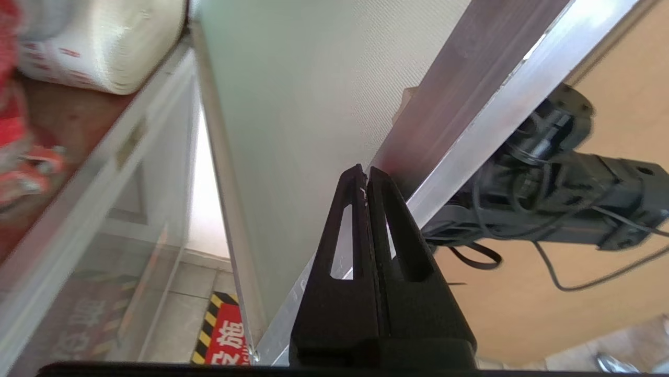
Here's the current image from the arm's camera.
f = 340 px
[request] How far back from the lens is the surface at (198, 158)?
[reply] 917 millimeters
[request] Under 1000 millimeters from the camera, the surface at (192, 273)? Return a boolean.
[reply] false
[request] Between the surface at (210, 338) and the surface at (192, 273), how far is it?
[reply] 277 millimeters
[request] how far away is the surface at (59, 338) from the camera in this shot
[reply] 384 millimeters
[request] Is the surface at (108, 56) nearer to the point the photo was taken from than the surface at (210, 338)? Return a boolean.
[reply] true
